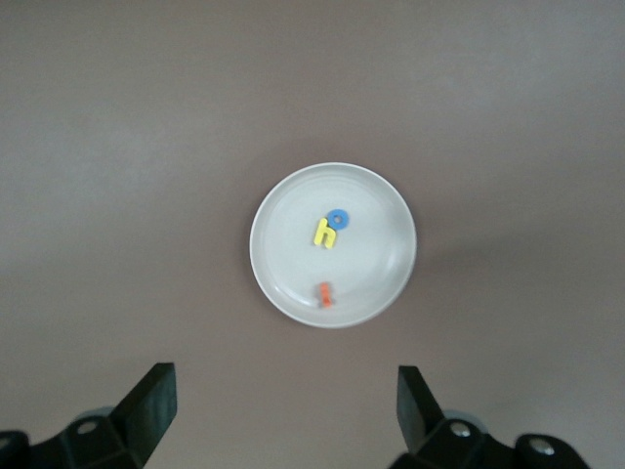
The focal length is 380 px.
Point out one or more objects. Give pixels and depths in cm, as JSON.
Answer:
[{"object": "beige plate", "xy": [376, 229], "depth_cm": 46.7}]

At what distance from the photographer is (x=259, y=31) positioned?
0.427 metres

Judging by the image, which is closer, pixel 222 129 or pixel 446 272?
pixel 222 129

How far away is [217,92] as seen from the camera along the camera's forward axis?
43.3 cm

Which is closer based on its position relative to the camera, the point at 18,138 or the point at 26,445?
the point at 26,445

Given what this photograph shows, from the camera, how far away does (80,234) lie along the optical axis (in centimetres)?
44.7

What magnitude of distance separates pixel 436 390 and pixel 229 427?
0.929ft

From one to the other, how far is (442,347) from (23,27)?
0.623m

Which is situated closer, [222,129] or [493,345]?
[222,129]

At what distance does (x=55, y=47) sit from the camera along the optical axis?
0.414 metres

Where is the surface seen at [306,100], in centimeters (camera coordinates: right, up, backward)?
(-1.0, 15.9, -44.2)

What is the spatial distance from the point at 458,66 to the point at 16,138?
20.45 inches

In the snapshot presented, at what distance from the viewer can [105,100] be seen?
1.398ft

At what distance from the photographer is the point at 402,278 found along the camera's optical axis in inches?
18.31

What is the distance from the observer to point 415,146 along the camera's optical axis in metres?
0.460

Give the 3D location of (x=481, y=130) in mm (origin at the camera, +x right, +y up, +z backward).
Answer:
(205, 130, -462)

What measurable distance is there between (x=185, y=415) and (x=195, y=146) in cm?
34.7

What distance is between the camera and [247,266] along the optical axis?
0.469 meters
